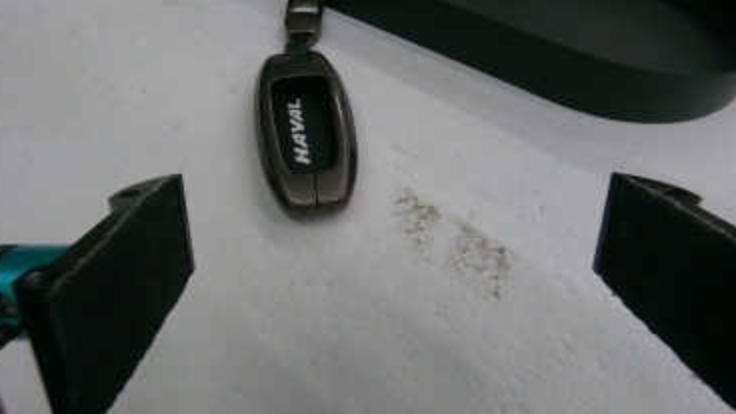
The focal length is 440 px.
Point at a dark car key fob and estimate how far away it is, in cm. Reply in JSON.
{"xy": [303, 113], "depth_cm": 18.5}
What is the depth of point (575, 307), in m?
0.148
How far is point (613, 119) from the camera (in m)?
0.204
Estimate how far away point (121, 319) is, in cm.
6.8
